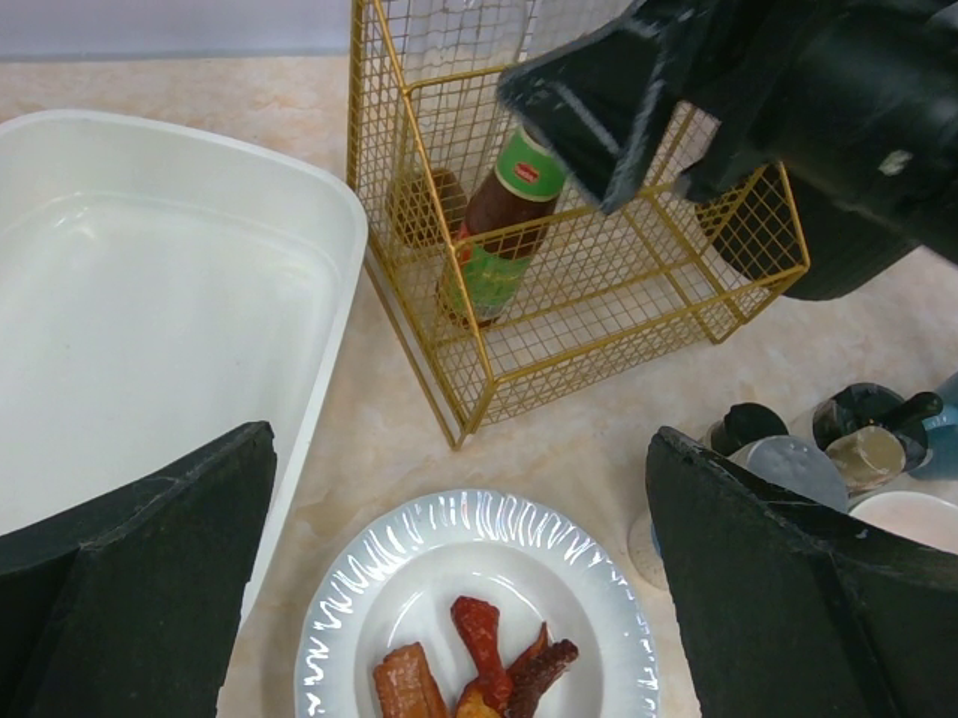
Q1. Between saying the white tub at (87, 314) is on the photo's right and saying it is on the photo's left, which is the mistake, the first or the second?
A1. the first

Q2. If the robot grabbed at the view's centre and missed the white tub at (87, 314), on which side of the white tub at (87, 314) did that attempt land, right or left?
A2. right

